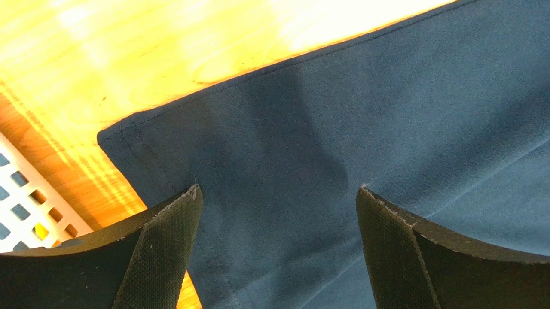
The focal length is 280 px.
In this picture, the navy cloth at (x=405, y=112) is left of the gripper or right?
Right.
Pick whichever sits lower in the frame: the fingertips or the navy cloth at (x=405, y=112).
The fingertips.
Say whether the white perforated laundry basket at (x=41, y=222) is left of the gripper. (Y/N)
Y.
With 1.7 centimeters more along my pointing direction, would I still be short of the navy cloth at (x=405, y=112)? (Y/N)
Y.
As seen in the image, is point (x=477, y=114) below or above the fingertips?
Above.
